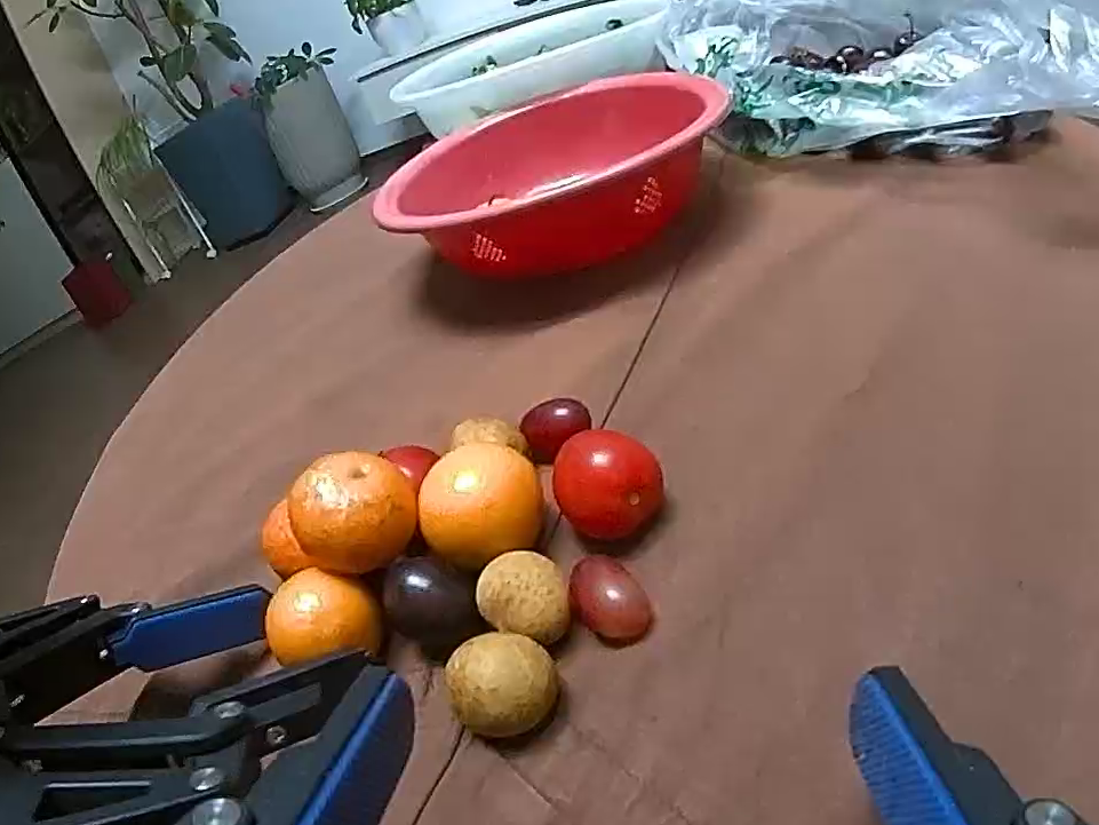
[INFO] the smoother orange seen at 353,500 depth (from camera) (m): 0.184
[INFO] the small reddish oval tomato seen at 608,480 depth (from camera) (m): 0.194
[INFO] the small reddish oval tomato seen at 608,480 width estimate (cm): 3.2
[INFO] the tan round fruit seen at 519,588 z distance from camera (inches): 7.1
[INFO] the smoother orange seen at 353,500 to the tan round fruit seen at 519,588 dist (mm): 53
